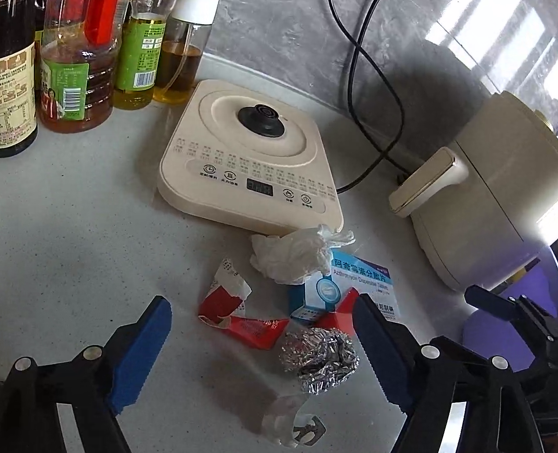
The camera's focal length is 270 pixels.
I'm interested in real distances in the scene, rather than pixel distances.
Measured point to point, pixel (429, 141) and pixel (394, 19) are 22.2 cm apart.
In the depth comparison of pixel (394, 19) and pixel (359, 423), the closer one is pixel (359, 423).
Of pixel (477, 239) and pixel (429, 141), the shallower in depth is pixel (477, 239).
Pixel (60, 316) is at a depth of 11.9 cm.
